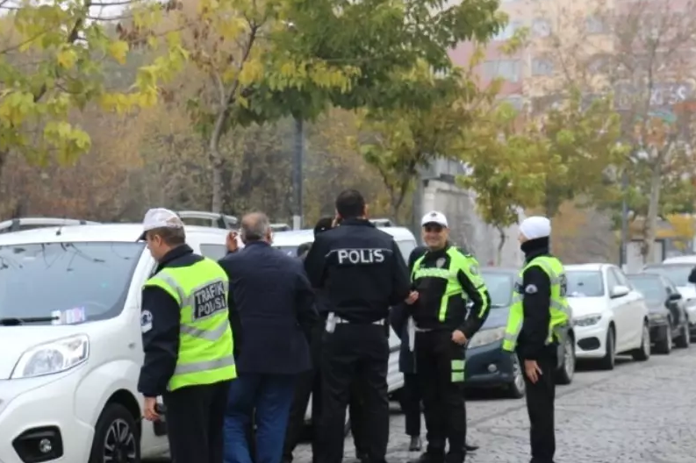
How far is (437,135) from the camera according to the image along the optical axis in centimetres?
2533

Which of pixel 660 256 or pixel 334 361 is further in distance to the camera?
pixel 660 256

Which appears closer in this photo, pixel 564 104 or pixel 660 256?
pixel 564 104

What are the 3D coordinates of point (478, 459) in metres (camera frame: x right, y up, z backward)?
(1.02, -1.78, -11.48)

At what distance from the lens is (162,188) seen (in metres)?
40.6

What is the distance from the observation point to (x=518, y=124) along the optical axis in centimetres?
4736

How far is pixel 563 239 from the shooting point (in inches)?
2533

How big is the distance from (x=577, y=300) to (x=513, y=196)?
10.3 metres

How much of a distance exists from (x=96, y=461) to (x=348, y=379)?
1780mm

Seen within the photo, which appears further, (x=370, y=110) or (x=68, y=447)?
(x=370, y=110)

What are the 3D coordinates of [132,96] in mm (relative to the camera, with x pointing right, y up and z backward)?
(-1970, 1243, -13554)

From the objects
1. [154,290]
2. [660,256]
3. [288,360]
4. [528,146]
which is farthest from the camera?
[660,256]

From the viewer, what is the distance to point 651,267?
33851 mm

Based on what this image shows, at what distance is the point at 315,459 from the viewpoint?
997 centimetres

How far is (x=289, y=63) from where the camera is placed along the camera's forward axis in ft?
62.1

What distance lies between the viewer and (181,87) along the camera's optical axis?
2538 centimetres

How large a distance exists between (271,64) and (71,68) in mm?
6010

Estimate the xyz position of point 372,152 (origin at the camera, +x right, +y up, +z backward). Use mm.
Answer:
(419, 1354, -25159)

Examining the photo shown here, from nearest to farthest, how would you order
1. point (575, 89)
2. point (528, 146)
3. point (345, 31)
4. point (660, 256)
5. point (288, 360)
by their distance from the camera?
point (288, 360) < point (345, 31) < point (528, 146) < point (575, 89) < point (660, 256)

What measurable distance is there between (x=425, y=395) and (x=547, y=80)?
145 ft

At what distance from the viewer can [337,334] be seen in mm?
9756

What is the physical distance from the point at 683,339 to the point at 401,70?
9.74m

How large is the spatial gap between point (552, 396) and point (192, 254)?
352 cm
